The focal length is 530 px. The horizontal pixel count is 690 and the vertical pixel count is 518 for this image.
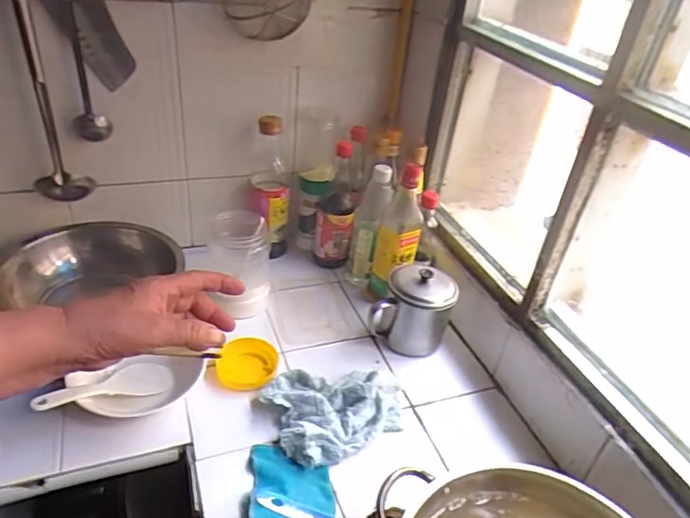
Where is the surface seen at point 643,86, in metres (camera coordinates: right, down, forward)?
(0.295, -0.170, 0.522)

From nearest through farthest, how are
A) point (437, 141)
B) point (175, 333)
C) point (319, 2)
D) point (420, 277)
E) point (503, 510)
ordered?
point (175, 333), point (503, 510), point (319, 2), point (420, 277), point (437, 141)

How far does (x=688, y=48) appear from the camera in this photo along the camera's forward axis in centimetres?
51.1

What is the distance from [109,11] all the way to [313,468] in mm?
579

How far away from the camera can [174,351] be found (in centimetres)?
67.8

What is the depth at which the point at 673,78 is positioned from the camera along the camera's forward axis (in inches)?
20.77

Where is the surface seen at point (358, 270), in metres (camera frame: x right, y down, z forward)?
(0.023, 0.019, 0.899)

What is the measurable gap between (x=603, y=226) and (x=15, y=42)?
0.782m

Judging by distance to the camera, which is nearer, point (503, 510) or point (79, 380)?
point (503, 510)

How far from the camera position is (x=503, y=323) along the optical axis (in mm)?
751

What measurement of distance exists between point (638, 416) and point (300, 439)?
0.392m

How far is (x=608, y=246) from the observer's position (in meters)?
0.659

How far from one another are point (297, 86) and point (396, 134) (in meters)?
0.165

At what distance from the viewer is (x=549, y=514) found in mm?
541

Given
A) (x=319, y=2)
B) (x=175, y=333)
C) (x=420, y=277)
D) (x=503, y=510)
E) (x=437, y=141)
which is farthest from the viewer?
(x=437, y=141)

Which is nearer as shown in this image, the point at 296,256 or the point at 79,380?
the point at 79,380

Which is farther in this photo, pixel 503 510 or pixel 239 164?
pixel 239 164

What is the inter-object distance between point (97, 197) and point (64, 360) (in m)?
0.405

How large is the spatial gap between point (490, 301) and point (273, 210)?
36.6 cm

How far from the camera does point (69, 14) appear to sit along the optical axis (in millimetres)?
624

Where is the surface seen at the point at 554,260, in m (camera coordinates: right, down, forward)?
(0.260, 0.001, 0.657)

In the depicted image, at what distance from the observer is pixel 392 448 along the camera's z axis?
0.712m

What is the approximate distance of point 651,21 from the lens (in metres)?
0.480
